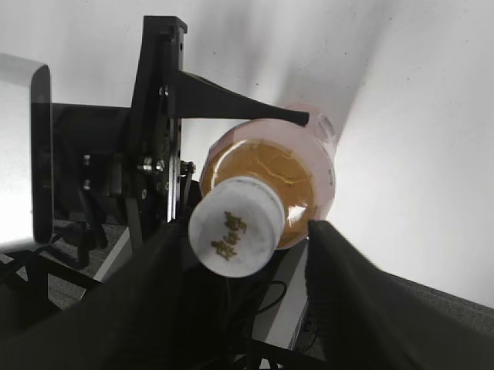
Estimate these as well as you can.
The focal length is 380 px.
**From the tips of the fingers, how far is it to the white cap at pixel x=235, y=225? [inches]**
0.3

